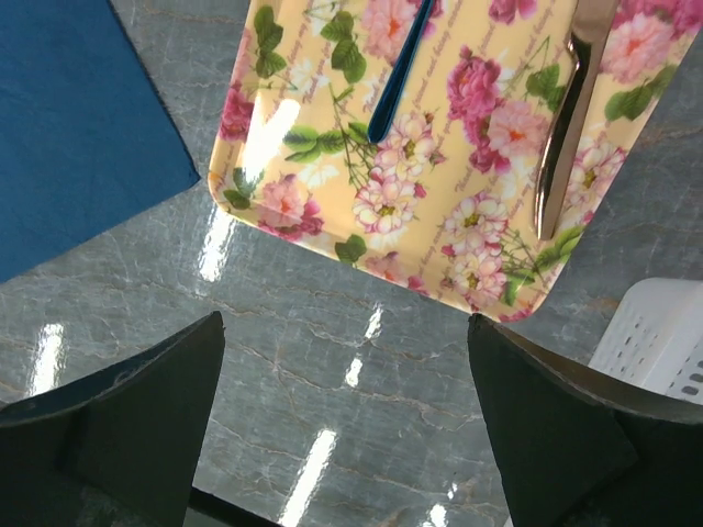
### To decrease the gap between the blue utensil at pixel (385, 112) and the knife at pixel (591, 22) by moving only the blue utensil at pixel (385, 112), do I sweep it left or right in the image?
right

### In a mirrored copy of the camera image, which side of the knife at pixel (591, 22) would the blue utensil at pixel (385, 112) appear on: left or right?
right

